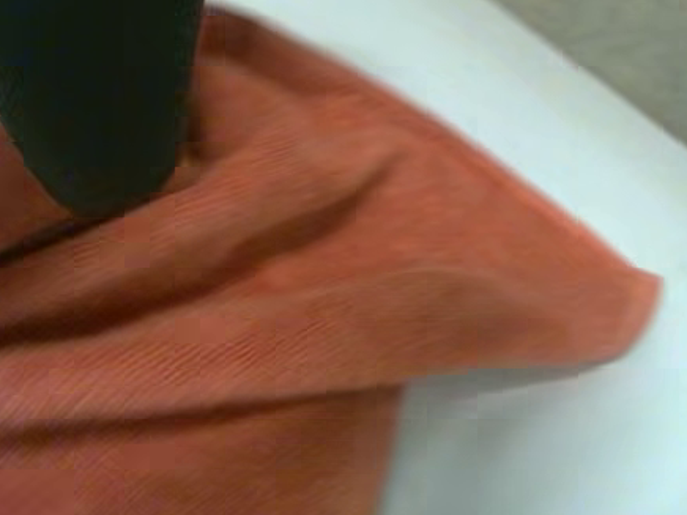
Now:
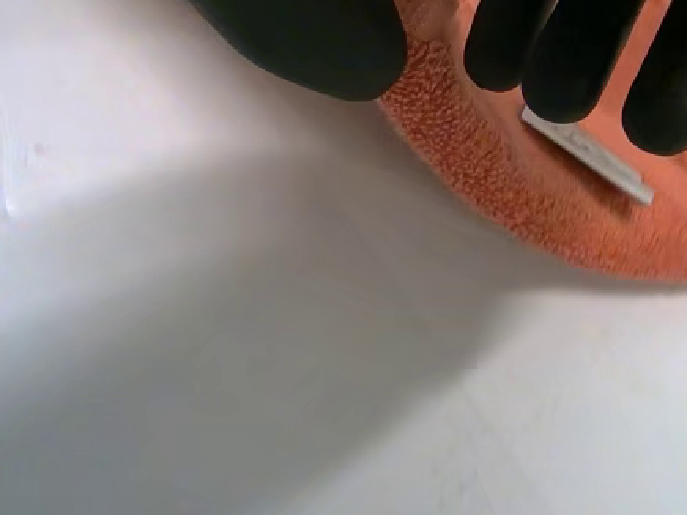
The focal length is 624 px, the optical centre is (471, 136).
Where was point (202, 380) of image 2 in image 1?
out of view
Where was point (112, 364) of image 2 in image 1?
out of view
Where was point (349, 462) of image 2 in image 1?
out of view
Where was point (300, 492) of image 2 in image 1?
out of view
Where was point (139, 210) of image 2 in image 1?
out of view
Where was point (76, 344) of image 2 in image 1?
out of view
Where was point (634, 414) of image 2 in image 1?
out of view
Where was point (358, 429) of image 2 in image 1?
out of view
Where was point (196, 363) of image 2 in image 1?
out of view
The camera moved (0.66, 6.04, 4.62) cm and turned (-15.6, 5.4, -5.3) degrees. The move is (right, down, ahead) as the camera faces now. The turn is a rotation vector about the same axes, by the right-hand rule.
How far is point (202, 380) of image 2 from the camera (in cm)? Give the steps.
Same point in image 1: out of view, so can't triangulate
Estimated depth ≈ 13.3 cm
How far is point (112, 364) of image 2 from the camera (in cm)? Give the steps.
Same point in image 1: out of view, so can't triangulate
Estimated depth ≈ 12.6 cm
